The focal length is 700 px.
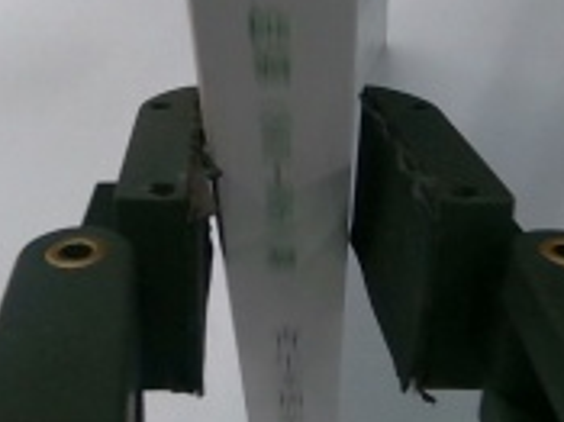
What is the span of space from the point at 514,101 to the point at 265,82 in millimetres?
195

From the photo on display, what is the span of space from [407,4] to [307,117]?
239 millimetres

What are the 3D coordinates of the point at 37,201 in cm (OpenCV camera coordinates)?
(-8.1, -0.3, 22.6)

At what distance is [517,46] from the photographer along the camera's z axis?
278mm

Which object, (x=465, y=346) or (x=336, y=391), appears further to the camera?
(x=336, y=391)

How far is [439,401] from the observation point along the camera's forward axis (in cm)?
17.5

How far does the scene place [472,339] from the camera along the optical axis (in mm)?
84

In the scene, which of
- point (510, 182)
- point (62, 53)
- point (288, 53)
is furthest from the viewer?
point (62, 53)

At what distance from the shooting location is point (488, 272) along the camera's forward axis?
80mm

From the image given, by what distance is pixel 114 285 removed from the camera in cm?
6.8

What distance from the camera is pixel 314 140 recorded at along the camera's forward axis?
0.278 ft

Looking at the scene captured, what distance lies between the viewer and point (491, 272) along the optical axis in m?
0.080

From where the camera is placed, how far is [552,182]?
226 mm

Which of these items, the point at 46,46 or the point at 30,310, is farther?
the point at 46,46

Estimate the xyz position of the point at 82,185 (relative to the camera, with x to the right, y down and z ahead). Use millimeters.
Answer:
(-67, -9, 229)

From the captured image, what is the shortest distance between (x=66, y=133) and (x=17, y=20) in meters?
0.090

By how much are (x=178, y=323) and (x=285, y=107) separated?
0.028m

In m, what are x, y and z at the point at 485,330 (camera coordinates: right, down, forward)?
(0.023, 0.014, 0.083)

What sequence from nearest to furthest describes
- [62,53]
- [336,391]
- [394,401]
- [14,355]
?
[14,355] < [336,391] < [394,401] < [62,53]

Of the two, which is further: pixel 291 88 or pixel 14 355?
pixel 291 88

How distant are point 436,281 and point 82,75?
22.5 cm

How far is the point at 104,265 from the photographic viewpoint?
0.071 metres

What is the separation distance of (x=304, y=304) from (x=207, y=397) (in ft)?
0.280
